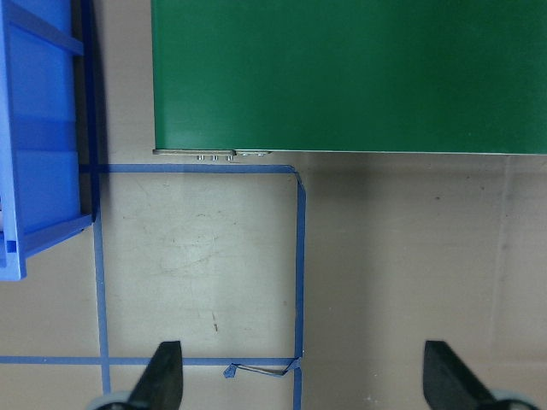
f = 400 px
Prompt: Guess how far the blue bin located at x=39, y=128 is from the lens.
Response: The distance between the camera and the blue bin located at x=39, y=128 comes out to 373 millimetres.

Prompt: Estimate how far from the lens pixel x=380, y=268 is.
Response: Pixel x=380, y=268 has a depth from the camera of 477 millimetres.

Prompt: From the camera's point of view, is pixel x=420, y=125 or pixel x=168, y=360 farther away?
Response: Between pixel x=168, y=360 and pixel x=420, y=125, the one lying at greater depth is pixel x=420, y=125.

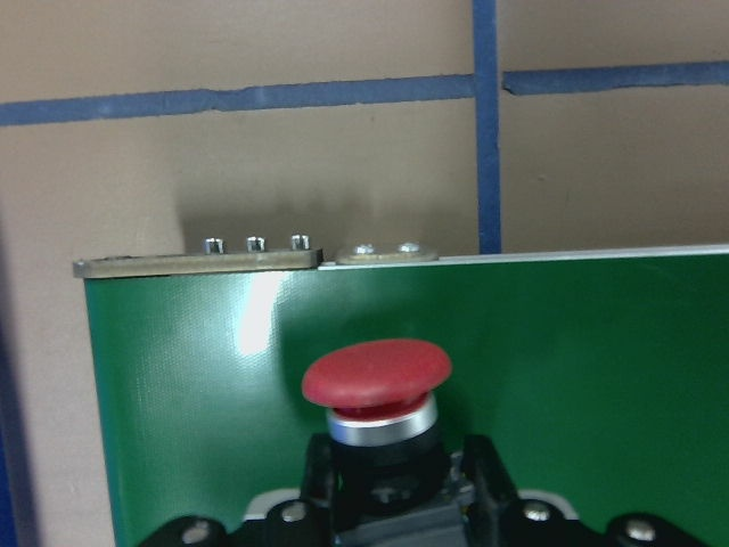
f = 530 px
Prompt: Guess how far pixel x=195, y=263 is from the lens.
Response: The distance between the camera and pixel x=195, y=263 comes out to 171 millimetres.

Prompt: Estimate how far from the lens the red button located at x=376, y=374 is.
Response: The red button located at x=376, y=374 has a depth from the camera of 144 millimetres.

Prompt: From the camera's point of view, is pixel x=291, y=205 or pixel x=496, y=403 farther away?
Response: Between pixel x=496, y=403 and pixel x=291, y=205, the one lying at greater depth is pixel x=291, y=205.

